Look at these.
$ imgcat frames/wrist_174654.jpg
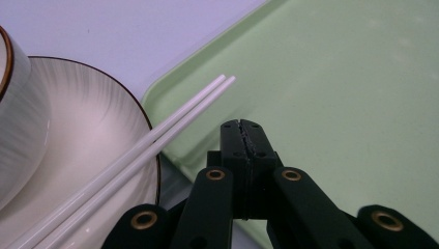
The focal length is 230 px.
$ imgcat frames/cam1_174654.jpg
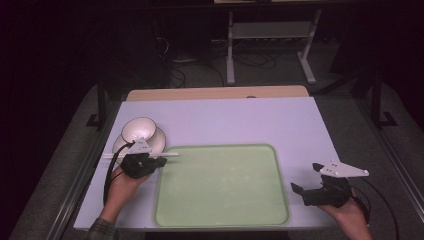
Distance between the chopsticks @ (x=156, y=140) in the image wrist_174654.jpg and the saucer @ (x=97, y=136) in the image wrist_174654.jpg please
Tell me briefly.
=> ~4.8 centimetres
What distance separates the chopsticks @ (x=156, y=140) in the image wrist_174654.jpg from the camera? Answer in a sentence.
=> It's roughly 12.8 centimetres from the lens.
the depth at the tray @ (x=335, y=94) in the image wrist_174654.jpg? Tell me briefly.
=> Depth: 17.9 centimetres.
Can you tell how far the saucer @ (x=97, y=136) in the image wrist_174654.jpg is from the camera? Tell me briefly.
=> Roughly 14.7 centimetres.
